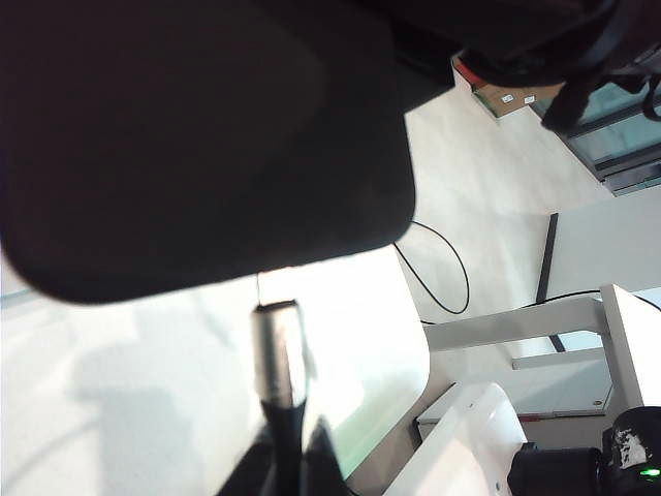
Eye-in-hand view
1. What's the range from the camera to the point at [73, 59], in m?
0.07
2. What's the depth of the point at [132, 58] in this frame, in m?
0.08
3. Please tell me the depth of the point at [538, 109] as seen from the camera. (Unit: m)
3.82
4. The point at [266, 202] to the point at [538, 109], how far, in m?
4.22
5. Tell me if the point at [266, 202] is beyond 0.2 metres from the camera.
Nope
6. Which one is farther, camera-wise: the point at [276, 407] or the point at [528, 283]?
point at [528, 283]
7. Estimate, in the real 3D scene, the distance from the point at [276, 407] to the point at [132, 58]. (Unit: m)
0.07
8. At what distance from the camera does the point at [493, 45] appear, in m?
0.12
